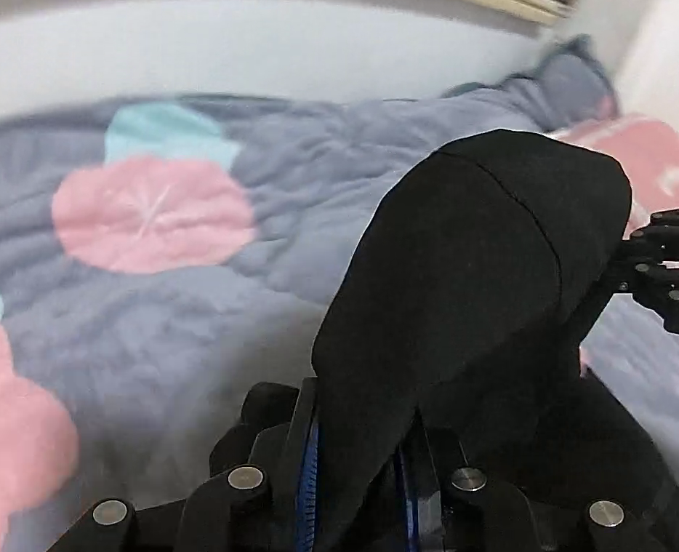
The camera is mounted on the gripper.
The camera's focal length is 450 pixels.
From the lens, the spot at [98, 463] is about 28.6 centimeters away.
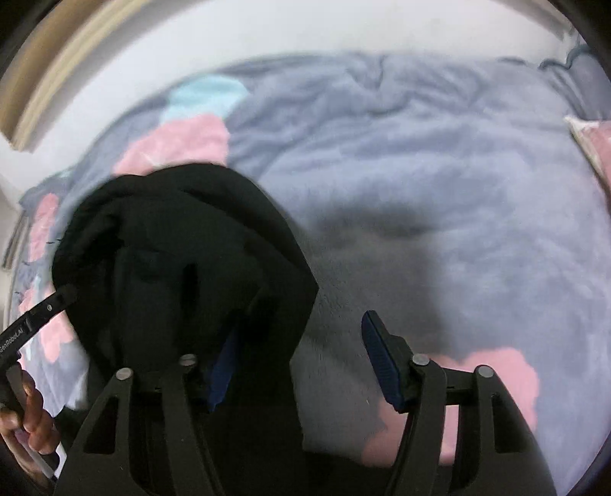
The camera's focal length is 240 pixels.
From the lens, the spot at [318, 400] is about 14.0 centimeters away.
